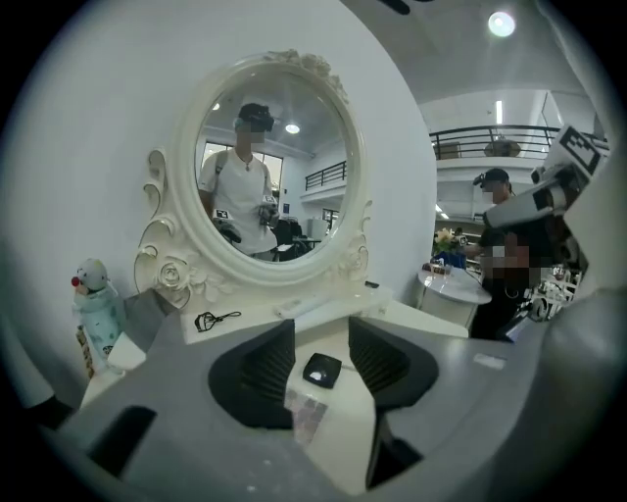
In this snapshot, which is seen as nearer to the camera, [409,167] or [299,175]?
[299,175]

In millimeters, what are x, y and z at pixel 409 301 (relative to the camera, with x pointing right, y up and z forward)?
(776, -447, 1105)

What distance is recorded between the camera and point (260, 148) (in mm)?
309

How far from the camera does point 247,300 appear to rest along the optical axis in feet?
1.030

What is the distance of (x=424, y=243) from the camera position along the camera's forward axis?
117.1cm

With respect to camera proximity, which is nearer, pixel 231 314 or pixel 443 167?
pixel 231 314

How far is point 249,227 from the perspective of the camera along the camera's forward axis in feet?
1.087

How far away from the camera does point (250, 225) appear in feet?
1.088

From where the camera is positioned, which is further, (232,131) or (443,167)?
(443,167)

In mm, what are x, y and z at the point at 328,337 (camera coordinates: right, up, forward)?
(31, -245, 372)

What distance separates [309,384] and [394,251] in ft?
2.323

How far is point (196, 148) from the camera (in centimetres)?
21.7

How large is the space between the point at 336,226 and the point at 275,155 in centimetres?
27.9

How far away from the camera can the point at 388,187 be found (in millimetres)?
601

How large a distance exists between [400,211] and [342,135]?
0.484 metres

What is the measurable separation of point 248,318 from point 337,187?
1.471 ft

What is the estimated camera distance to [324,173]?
1.407 ft

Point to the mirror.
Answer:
(274, 166)
